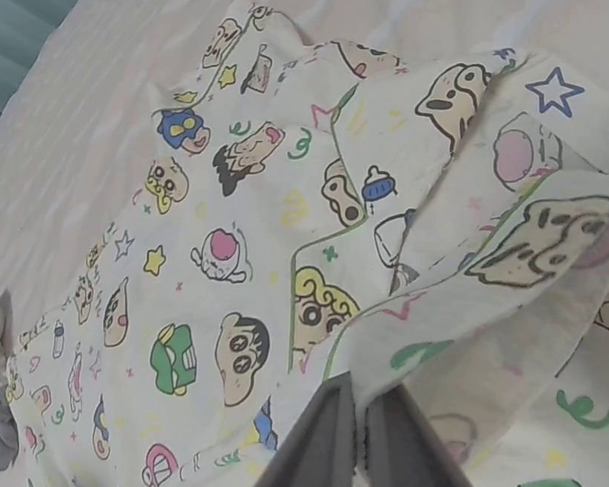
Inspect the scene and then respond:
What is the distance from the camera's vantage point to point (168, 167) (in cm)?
29.9

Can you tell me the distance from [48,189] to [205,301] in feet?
1.362

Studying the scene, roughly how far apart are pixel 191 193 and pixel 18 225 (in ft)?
1.553

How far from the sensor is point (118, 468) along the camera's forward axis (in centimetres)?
26.7

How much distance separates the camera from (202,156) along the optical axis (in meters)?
0.289

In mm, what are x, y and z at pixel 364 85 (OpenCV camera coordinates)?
(32, -85, 195)

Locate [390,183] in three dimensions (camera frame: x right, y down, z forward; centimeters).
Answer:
(4.2, -2.9, 18.4)

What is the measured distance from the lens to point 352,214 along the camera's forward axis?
206 millimetres

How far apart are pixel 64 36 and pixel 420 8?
977 mm

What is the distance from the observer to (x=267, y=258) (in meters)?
0.224

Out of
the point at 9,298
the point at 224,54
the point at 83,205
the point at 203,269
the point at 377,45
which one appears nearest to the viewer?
the point at 377,45

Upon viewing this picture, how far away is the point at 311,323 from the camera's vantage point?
0.185m

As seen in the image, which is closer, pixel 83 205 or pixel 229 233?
pixel 229 233

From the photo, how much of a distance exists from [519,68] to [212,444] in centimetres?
26.9

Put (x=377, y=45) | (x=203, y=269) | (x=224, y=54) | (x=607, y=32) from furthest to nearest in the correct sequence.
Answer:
1. (x=224, y=54)
2. (x=203, y=269)
3. (x=377, y=45)
4. (x=607, y=32)

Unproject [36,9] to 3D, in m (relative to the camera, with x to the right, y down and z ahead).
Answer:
(-0.971, -0.765, 1.055)

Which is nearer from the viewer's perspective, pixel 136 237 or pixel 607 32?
pixel 607 32

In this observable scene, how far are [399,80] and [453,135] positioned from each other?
0.046 meters

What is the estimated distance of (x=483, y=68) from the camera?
15.3 cm

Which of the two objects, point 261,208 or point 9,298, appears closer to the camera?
point 261,208

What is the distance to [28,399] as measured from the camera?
379 millimetres

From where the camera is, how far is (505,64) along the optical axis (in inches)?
5.99

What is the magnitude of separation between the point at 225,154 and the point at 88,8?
824mm
